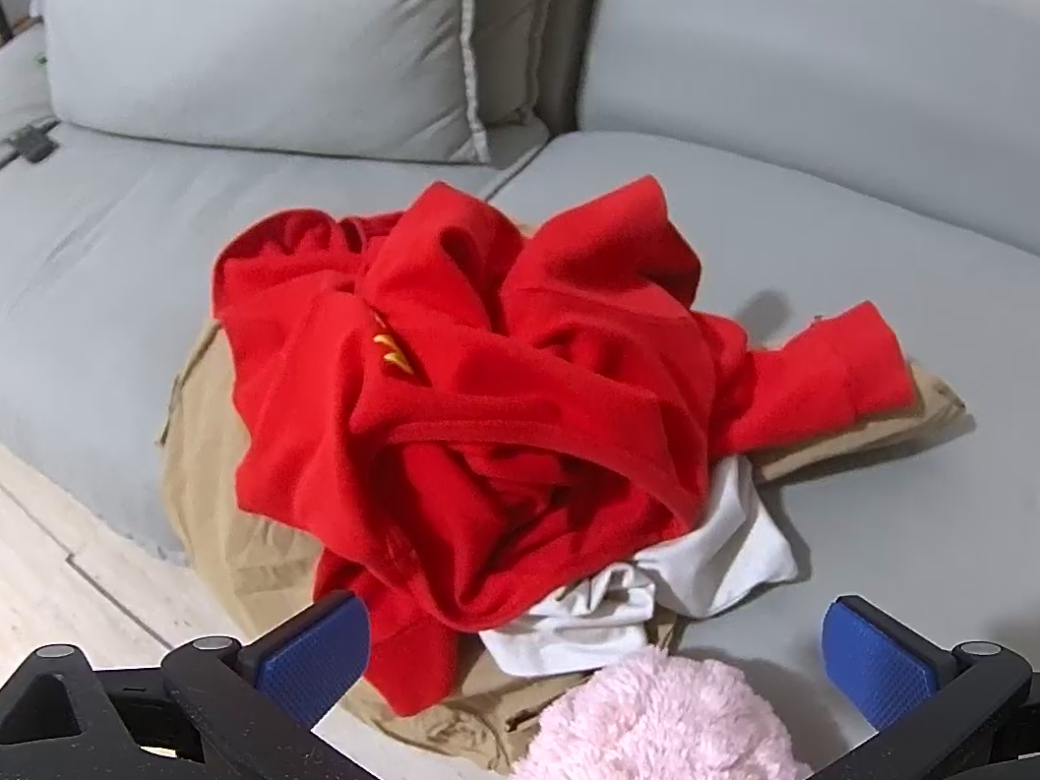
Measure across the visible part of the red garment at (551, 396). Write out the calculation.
True span ≈ 21.0 cm
Edges: (423, 193), (646, 545)
Span in pixels = sqrt((646 - 423)^2 + (545 - 193)^2) = 417 px
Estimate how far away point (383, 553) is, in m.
0.296
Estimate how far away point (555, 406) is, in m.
0.309
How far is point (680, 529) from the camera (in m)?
0.351
